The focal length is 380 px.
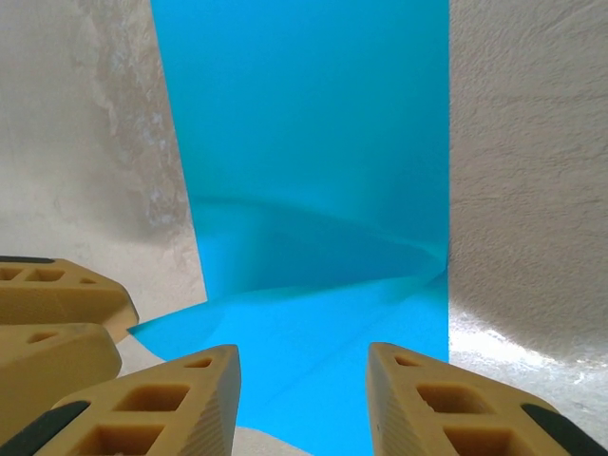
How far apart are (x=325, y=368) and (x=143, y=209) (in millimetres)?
108

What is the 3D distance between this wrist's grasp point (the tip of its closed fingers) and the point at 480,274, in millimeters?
51

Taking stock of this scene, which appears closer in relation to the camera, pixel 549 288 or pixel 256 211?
pixel 549 288

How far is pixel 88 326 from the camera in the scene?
0.328ft

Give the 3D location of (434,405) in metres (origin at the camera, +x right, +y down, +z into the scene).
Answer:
(0.026, 0.035, 0.073)

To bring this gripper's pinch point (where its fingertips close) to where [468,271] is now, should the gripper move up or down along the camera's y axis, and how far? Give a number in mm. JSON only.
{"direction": "up", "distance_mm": 22}

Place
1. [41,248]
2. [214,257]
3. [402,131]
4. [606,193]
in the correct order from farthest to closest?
[41,248]
[214,257]
[402,131]
[606,193]

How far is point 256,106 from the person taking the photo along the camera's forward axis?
0.123 meters

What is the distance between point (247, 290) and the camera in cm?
15.0

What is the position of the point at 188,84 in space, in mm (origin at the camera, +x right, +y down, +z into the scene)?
(-41, -52, 136)

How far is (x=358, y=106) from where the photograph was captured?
0.339 feet

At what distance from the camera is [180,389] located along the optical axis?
0.072 m

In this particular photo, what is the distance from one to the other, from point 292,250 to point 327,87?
0.180 feet

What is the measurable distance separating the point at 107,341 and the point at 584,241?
120 mm

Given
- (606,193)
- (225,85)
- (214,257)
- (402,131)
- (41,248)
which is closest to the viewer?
(606,193)

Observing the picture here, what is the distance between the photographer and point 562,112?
79mm

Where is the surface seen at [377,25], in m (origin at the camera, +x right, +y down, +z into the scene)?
(0.019, -0.051, 0.095)

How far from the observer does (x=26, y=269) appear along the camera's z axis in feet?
0.424

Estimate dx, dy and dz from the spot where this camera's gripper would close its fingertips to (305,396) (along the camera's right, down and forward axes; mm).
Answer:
(1, 35, 55)

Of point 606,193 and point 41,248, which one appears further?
point 41,248

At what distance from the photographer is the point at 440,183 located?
9.7 cm

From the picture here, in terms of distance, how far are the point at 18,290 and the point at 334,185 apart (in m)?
0.104

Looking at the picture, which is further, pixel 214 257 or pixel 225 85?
pixel 214 257

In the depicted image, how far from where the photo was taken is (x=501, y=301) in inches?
3.80

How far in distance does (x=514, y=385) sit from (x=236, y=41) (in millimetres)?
131

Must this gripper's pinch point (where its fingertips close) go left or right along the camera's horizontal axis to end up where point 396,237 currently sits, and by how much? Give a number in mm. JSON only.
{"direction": "right", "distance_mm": 27}

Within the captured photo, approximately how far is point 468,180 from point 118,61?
0.145 meters
